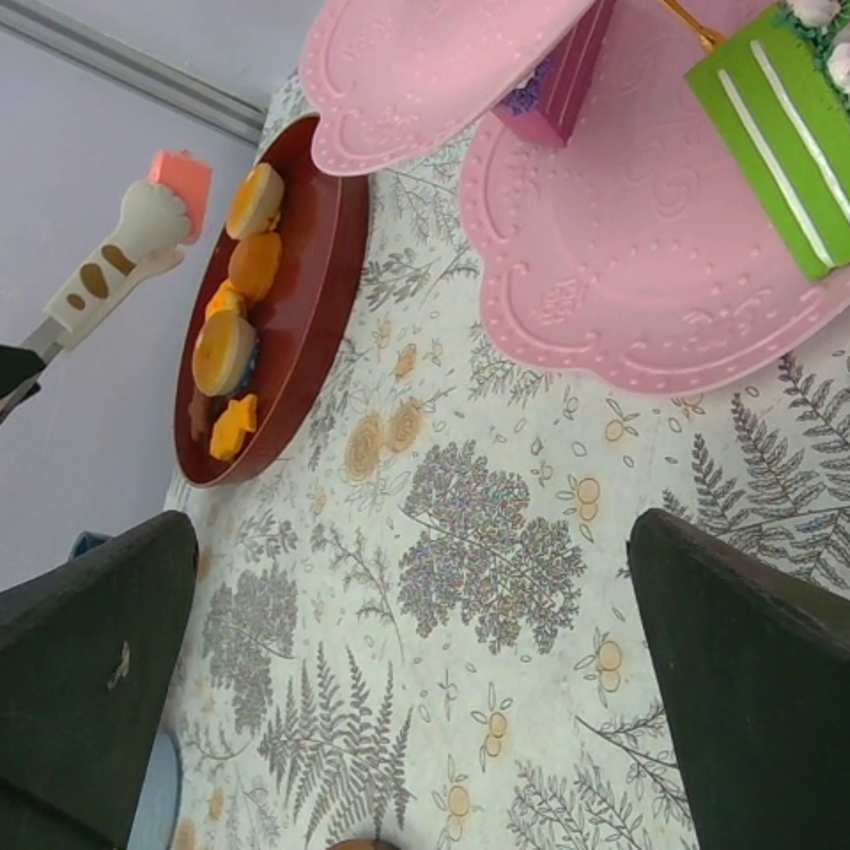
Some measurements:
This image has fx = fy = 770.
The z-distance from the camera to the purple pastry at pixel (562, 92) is 33 cm.
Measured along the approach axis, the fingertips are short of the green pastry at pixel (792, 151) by 11 cm.
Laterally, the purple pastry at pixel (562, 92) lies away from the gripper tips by 6 cm right.
